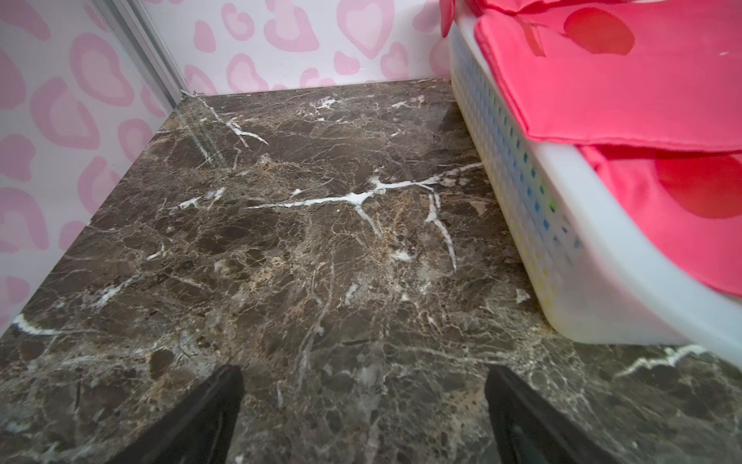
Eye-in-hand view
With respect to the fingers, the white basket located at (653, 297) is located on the right.
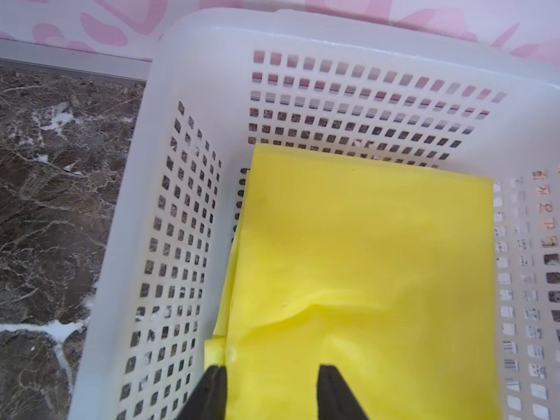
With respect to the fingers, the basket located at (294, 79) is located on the right.
